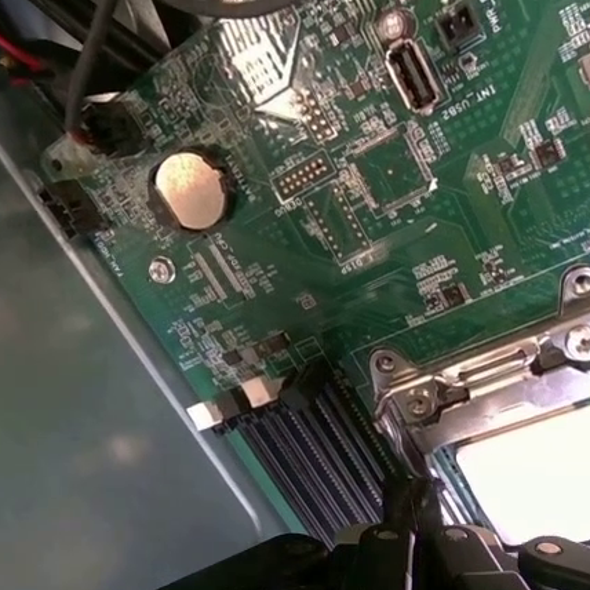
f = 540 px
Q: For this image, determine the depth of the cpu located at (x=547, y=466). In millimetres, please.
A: Its depth is about 147 millimetres.
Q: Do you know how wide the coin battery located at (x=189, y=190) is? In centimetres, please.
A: Roughly 2 centimetres.
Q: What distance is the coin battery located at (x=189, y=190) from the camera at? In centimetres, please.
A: Depth: 14 centimetres.
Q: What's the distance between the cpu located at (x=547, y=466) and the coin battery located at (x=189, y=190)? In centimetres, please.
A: About 12 centimetres apart.
